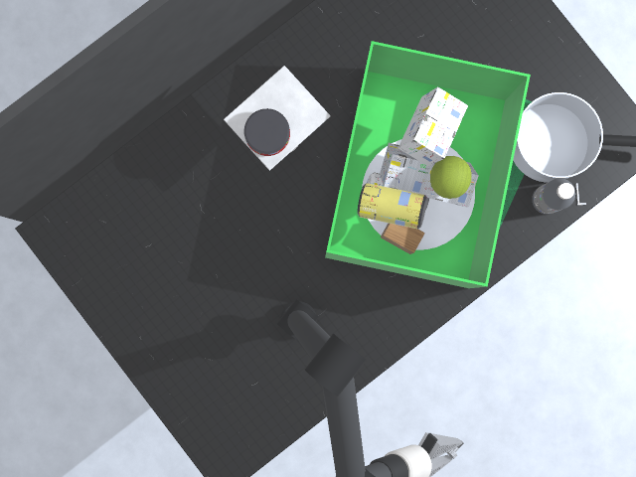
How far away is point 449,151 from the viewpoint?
2041 millimetres

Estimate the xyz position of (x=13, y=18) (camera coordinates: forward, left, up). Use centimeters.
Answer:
(274.9, 83.7, 60.5)

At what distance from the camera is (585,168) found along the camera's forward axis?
196.2 centimetres

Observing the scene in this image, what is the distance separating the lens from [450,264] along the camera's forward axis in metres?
2.042

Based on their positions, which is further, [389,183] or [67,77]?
[389,183]

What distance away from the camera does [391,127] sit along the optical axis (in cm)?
205.9

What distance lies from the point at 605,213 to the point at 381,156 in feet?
3.108

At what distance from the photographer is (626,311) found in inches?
106.37

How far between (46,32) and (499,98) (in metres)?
1.342

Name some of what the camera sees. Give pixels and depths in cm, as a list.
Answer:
- can (392, 206): 186.3 cm
- block (402, 237): 197.3 cm

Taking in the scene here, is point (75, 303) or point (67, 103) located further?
point (75, 303)

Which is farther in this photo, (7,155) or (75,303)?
(75,303)

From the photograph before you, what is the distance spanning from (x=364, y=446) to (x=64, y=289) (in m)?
1.011

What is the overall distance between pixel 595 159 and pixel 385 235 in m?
0.439

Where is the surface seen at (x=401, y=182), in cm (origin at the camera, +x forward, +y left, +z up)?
(190.5, -16.0, 10.7)

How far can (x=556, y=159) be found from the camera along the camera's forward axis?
205.5cm

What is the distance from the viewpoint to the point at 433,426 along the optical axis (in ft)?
8.794

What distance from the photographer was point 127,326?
2.035 metres
